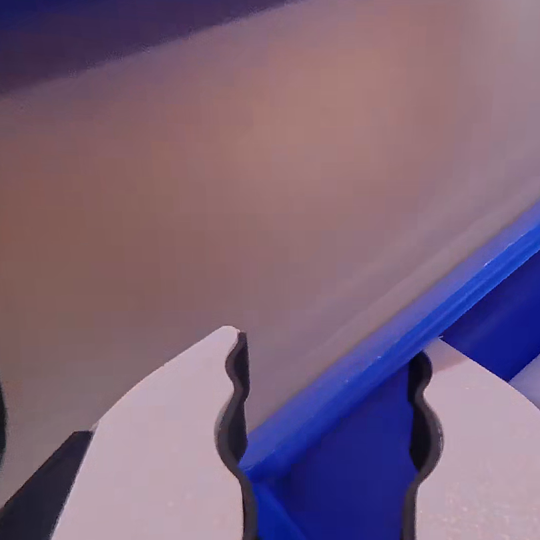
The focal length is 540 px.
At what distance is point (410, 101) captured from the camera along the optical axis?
23.0 cm

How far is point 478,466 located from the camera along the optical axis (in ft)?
0.257

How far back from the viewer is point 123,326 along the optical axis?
190mm

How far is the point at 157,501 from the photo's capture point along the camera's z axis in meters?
0.076

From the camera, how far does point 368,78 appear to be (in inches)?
8.96

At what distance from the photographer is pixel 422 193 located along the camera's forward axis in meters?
0.223
